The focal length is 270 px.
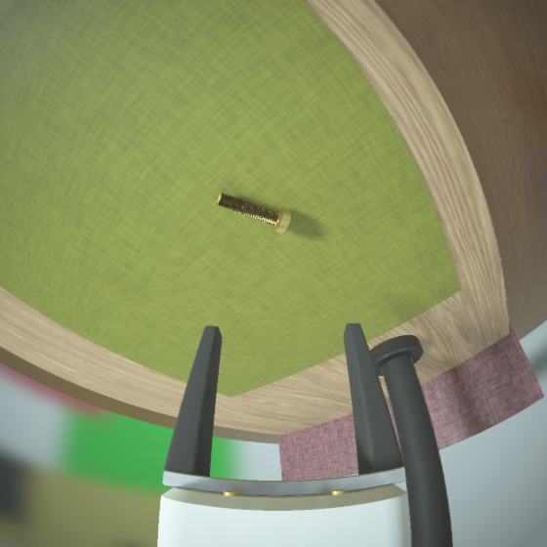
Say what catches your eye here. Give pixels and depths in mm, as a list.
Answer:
- bolt (257, 212): 174 mm

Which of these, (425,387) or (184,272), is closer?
(184,272)

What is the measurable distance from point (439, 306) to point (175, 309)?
0.316 m

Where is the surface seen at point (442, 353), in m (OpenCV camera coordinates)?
(0.313, 0.147, 0.414)

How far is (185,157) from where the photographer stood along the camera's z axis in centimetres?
15.5

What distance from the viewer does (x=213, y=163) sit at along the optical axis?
0.524 feet

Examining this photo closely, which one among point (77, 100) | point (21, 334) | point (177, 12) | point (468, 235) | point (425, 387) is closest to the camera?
point (177, 12)

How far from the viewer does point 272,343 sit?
31.7 centimetres

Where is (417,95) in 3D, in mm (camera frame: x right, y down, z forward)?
(94, -116, 131)

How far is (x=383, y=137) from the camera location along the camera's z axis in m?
0.151

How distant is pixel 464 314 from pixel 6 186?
1.824 ft

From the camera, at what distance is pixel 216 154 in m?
0.156

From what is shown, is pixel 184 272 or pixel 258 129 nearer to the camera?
pixel 258 129

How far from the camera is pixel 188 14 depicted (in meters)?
0.091

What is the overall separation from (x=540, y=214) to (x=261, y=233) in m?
2.122

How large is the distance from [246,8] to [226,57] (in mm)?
32

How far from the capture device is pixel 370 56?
0.377 ft

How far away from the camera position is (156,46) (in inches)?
4.00
